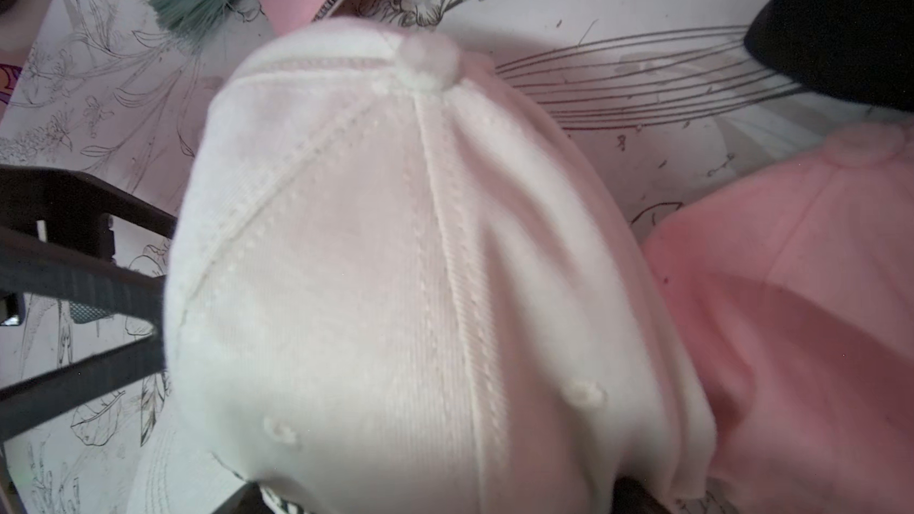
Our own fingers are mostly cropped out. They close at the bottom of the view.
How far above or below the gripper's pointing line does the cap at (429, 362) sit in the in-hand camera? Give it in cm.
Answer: 4.9 centimetres up.
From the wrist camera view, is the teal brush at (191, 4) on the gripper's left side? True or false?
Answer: True.
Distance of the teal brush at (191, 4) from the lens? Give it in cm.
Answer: Approx. 22.9 centimetres.
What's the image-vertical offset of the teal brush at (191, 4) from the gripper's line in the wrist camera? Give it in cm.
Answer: 13.9 centimetres up.
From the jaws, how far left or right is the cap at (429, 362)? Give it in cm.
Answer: 0.2 centimetres to the left.
